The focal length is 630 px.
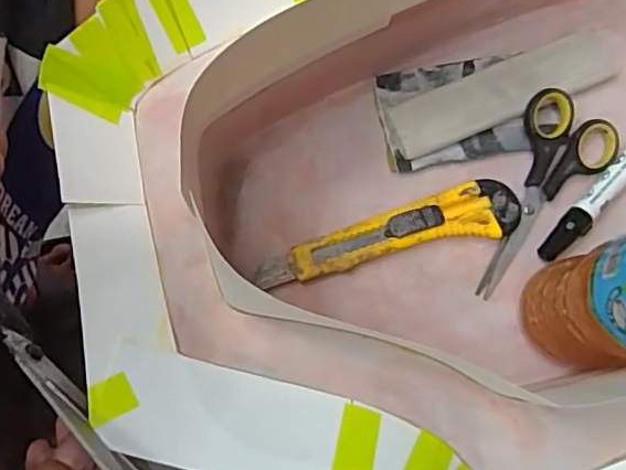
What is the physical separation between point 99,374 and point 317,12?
199 mm

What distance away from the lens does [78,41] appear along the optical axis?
1.001ft

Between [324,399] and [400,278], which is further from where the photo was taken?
[400,278]

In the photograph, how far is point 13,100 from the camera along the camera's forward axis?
1.244ft

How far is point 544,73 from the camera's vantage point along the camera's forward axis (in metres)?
0.41

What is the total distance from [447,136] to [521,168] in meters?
0.05

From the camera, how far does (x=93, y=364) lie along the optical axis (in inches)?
11.27

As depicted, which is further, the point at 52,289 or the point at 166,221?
the point at 52,289

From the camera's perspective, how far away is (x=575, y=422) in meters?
0.30

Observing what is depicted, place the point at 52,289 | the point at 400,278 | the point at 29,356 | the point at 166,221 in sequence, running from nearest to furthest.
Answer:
1. the point at 29,356
2. the point at 166,221
3. the point at 400,278
4. the point at 52,289

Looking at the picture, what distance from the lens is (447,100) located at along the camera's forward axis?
0.41 metres

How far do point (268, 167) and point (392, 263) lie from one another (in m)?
0.10

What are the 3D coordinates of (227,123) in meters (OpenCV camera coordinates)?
(-0.049, -0.064, 0.356)

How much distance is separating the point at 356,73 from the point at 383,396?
0.20 m

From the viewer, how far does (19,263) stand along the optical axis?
1.360 feet

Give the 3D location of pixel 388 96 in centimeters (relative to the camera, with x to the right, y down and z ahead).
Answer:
(4.9, -9.1, 41.8)

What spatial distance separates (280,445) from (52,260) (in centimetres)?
44.1

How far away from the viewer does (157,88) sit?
32.6cm

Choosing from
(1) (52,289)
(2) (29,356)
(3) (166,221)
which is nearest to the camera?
(2) (29,356)

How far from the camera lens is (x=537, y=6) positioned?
0.43 m

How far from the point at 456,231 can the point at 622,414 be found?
13.9cm

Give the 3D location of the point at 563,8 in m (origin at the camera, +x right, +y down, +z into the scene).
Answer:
(0.170, -0.154, 0.439)

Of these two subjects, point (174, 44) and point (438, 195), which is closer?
point (174, 44)
